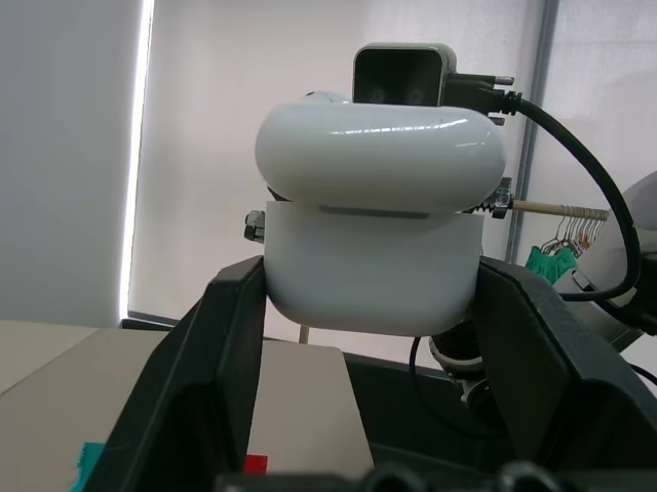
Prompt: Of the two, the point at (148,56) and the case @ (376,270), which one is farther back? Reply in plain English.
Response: the point at (148,56)

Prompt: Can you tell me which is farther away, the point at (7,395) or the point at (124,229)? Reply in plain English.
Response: It's the point at (124,229).

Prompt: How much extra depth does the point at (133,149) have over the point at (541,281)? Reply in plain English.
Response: Looks like 39.2 in.

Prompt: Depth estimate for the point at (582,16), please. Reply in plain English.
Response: 38.5 in from the camera.

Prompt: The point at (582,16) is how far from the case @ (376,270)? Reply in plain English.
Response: It's about 48.2 in.

